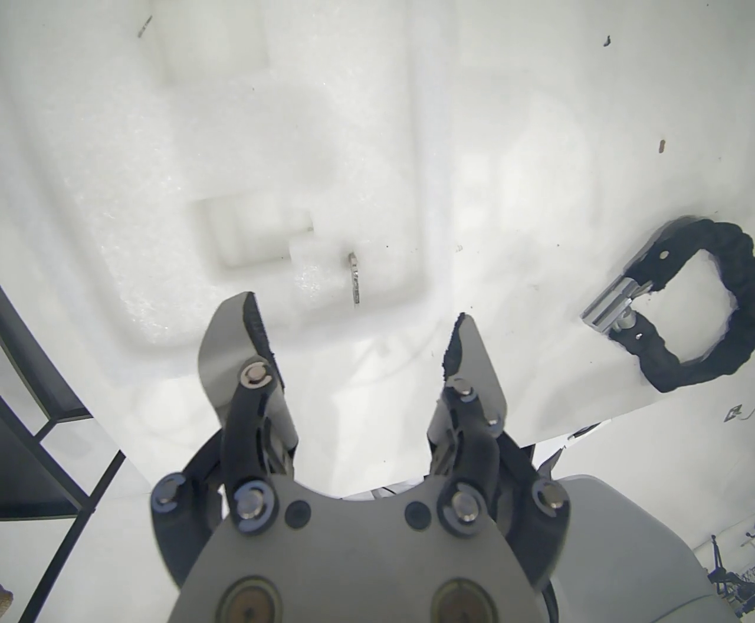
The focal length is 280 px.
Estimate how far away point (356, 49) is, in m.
0.136
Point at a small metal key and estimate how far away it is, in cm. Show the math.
Pixel: (354, 278)
Endpoints: (352, 252), (358, 304)
Span in pixels = √((358 - 352)² + (304 - 252)²) = 52 px
Physical span ≈ 3.8 cm
Depth = focal length · physical span / span in pixels = 280 · 3.8 / 52 = 20.5 cm
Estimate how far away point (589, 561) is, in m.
0.299
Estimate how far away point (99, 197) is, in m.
0.125
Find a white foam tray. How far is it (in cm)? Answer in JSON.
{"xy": [176, 176], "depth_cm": 13.0}
